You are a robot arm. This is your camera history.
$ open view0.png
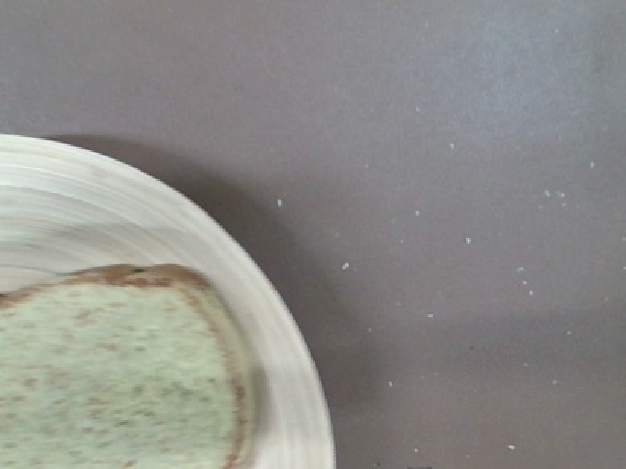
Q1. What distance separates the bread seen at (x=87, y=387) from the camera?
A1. Around 22.8 centimeters

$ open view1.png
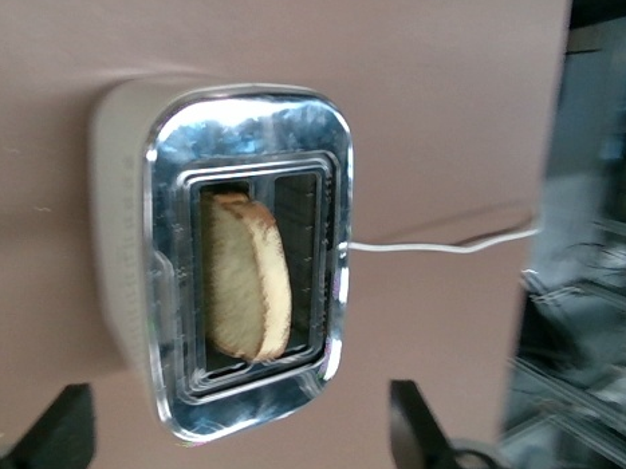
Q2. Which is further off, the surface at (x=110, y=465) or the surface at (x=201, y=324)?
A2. The surface at (x=110, y=465)

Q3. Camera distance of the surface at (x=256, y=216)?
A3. Around 31.2 centimeters

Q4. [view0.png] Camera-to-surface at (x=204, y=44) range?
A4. Around 26.2 centimeters

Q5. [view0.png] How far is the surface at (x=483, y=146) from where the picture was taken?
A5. Around 27.0 centimeters

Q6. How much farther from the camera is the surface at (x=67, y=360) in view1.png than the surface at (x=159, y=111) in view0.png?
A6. 21.4 centimeters

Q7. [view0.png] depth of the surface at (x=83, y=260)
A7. Around 25.1 centimeters

